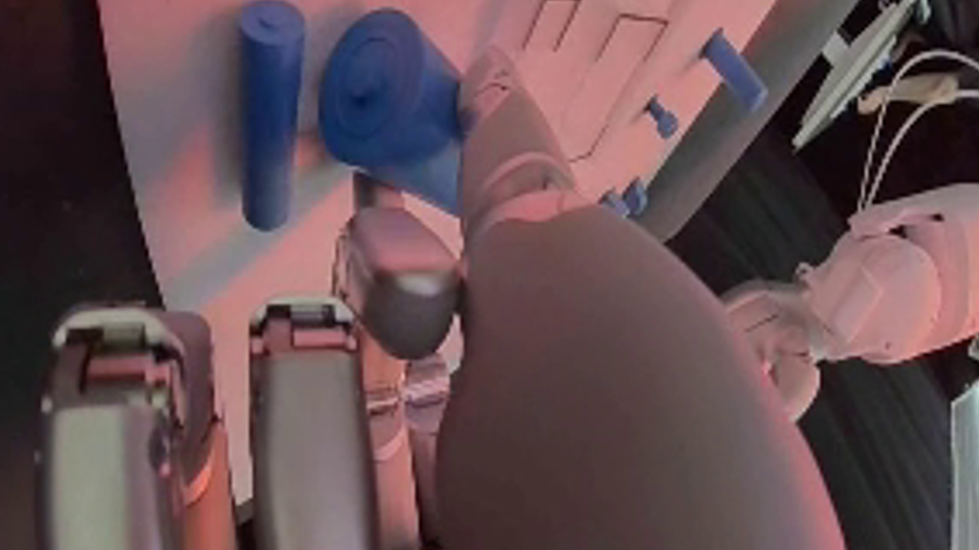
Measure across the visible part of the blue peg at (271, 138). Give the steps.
Real size ≈ 4.9 cm
Opposite edges: (271, 1), (271, 230)
Apparent size = 230 − 1 = 229 px
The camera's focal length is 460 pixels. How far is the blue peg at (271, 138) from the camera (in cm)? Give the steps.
Distance = focal length × real size / apparent size = 460 × 4.9 / 229 = 9.8 cm
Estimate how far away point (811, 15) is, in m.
0.40
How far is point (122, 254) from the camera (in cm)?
10.4
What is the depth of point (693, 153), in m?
0.47
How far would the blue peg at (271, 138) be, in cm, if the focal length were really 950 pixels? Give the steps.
Distance = focal length × real size / apparent size = 950 × 4.9 / 229 = 20.3 cm
